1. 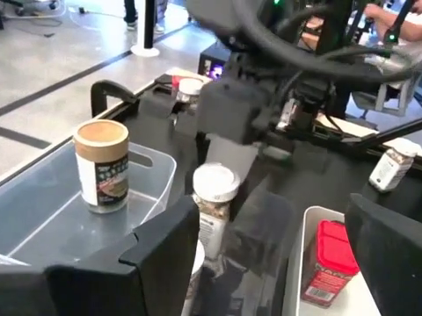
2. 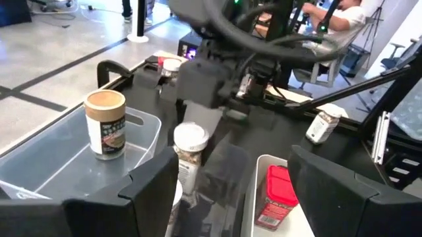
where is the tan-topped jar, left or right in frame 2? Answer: left
